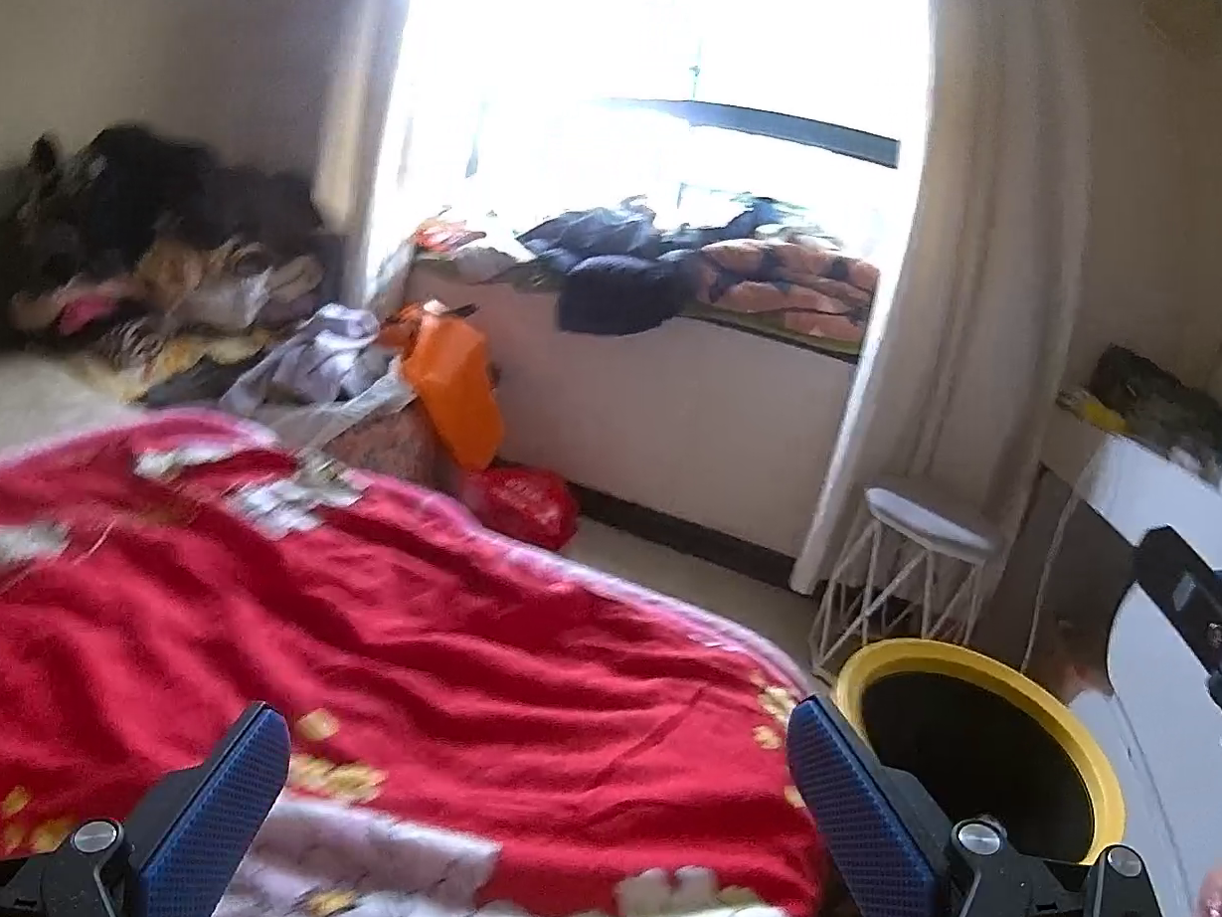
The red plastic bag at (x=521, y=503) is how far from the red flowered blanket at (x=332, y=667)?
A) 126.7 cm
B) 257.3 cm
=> A) 126.7 cm
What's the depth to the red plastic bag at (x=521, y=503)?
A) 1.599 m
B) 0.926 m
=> A) 1.599 m
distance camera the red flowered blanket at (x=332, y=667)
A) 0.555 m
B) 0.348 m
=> B) 0.348 m
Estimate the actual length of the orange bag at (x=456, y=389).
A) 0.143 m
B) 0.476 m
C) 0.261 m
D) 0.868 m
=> B) 0.476 m
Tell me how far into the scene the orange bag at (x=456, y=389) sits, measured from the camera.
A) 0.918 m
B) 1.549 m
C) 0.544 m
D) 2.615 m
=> B) 1.549 m
